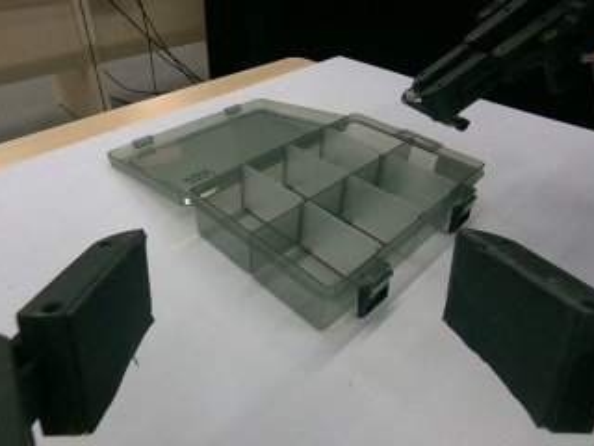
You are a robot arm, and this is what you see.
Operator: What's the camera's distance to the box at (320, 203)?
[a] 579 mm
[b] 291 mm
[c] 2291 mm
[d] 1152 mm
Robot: [b] 291 mm
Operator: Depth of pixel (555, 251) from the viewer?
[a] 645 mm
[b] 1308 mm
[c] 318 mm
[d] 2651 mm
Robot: [c] 318 mm
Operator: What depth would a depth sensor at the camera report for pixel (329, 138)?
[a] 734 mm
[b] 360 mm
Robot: [b] 360 mm
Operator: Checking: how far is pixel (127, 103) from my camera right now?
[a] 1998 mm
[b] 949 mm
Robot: [a] 1998 mm
